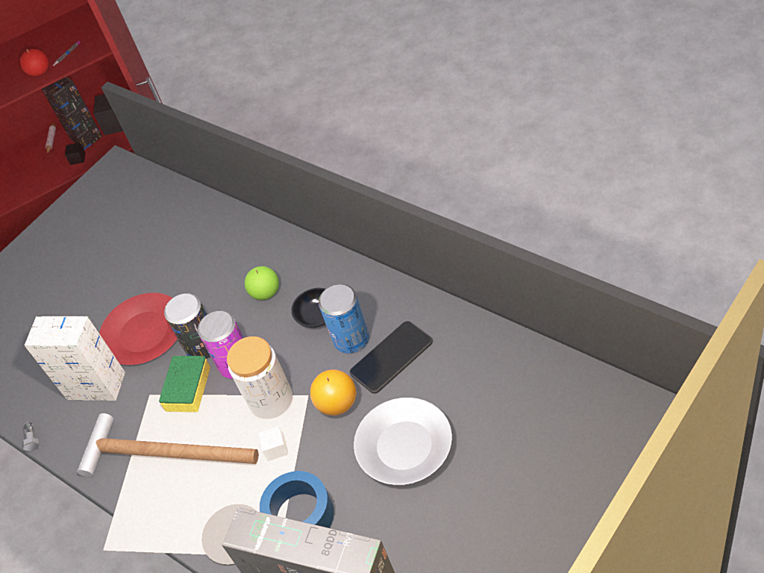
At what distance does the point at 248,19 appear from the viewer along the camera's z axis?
147.94 inches

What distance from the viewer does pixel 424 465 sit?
164.0 centimetres

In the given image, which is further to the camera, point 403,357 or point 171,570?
point 171,570

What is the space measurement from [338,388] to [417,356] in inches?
6.54

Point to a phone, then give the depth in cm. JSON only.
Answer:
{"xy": [390, 357], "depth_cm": 178.5}

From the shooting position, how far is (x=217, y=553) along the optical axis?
63.63 inches

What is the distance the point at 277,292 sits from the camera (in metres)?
1.94

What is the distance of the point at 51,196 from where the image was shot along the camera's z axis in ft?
10.59

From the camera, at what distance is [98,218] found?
7.059 feet

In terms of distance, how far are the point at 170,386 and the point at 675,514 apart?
2.878 feet

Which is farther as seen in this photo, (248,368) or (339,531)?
(248,368)

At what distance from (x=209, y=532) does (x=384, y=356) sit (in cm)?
41.6

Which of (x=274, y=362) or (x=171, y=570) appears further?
(x=171, y=570)

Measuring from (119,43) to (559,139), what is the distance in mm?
1332

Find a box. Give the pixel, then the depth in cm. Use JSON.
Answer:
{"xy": [75, 357], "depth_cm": 174.4}

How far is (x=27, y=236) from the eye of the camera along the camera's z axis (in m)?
2.16

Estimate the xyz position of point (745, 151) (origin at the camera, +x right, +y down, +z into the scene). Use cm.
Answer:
(103.4, -38.3, 292.6)

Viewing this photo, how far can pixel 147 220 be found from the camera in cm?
212.0

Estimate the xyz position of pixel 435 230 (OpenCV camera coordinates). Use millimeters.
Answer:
(94, -99, 1809)
